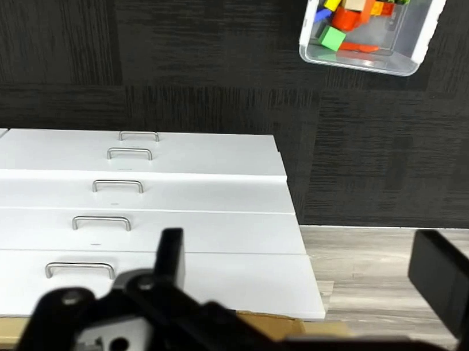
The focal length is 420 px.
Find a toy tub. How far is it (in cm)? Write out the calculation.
Position in the image: (384, 57)
Endpoints: (300, 35), (432, 35)
Apparent span = 432 − 300 = 132 px
Physical span ≈ 34.3 cm
Depth = focal length × physical span / apparent span = 420 × 34.3 / 132 = 109.1 cm
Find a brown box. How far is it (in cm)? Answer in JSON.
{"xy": [272, 323], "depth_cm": 49.7}
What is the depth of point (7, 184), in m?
0.964
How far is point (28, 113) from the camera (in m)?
1.337
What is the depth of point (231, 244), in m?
0.781
